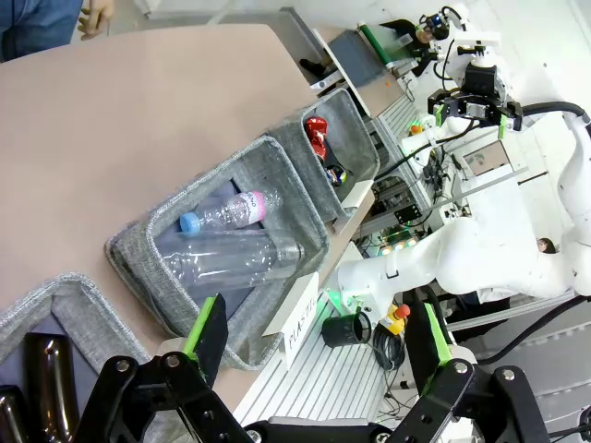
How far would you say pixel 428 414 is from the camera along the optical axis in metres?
0.072

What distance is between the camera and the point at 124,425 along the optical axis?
0.075 meters

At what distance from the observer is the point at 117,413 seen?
0.074m

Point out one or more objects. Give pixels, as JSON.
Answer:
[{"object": "dark can", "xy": [334, 171]}, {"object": "red can", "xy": [317, 131]}]

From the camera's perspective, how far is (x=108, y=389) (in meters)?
0.080

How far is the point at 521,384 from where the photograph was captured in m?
0.076

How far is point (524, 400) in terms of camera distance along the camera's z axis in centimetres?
6.9

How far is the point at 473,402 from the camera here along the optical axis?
8.3cm
